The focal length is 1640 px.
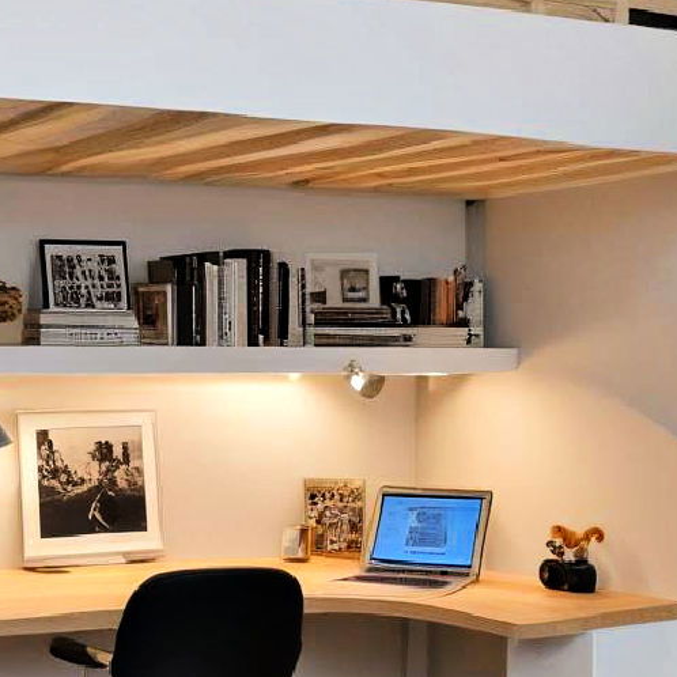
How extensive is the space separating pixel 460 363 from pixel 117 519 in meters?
1.03

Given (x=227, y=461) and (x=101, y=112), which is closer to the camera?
(x=101, y=112)

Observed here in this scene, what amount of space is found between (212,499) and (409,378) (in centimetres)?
80

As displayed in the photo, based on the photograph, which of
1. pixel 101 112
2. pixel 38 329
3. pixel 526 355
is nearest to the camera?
pixel 101 112

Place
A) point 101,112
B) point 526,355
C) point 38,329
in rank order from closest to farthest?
point 101,112 → point 38,329 → point 526,355

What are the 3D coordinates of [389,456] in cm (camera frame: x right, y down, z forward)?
(15, 35, 491)

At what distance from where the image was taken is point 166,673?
3.36 meters

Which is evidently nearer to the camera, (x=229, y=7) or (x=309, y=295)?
(x=229, y=7)

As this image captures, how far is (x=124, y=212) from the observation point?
4.31m

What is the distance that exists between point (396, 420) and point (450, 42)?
174 centimetres

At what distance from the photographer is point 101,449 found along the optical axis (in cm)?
429

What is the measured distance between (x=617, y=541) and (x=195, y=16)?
1979 millimetres

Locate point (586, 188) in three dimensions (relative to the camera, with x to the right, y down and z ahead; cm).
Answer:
(66, -40, 449)

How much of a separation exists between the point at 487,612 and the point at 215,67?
152cm

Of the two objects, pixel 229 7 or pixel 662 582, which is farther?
pixel 662 582

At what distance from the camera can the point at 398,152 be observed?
147 inches

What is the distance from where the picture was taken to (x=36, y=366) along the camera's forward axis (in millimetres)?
3716

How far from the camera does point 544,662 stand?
396 cm

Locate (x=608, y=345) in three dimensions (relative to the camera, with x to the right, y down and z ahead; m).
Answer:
(0.71, 0.02, 4.42)

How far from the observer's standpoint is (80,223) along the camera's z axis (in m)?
4.23

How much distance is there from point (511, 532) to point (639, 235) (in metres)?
0.94

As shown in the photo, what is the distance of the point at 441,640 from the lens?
490 cm

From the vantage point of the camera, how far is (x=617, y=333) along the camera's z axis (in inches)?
173
